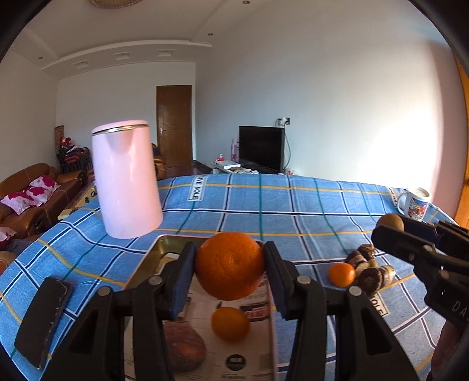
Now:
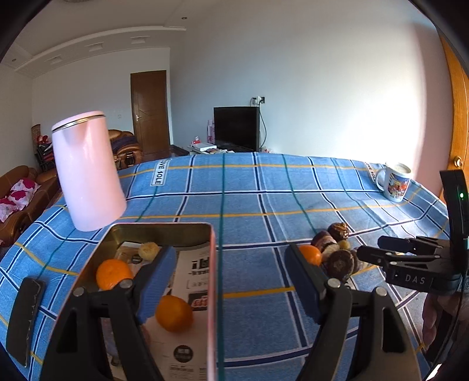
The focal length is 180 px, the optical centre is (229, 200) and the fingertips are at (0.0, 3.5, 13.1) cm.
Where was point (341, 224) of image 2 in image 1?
[369, 245]
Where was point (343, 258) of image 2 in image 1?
[372, 274]
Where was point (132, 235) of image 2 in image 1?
[177, 247]
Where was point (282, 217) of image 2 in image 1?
[316, 237]
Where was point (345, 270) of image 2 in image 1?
[374, 285]
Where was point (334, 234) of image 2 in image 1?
[364, 254]
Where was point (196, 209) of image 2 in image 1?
[235, 227]
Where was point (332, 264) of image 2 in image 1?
[363, 280]
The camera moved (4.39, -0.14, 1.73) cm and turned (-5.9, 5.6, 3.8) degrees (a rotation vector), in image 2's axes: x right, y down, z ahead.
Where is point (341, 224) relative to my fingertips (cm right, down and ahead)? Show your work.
In image 1: (369, 245)
Lens distortion: too large to triangulate
Depth ≈ 24.9 cm
Right of the camera ≈ 18.2 cm
Down from the camera ≈ 3.9 cm
From the fingertips = (right, down, depth) − fingertips = (18.2, 3.9, 24.9) − (0.0, 3.5, 13.1) = (18.2, 0.4, 11.8) cm
Would closing now pinch that exact spot? no
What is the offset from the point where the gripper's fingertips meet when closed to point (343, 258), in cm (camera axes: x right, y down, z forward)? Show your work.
In image 1: (372, 274)
Lens distortion: too large to triangulate
Depth ≈ 18.0 cm
Right of the camera ≈ 14.0 cm
Down from the camera ≈ 7.1 cm
From the fingertips = (right, down, depth) − fingertips = (14.0, 7.1, 18.0) − (0.0, 3.5, 13.1) = (14.0, 3.6, 4.9) cm
Would closing now pinch that exact spot? no
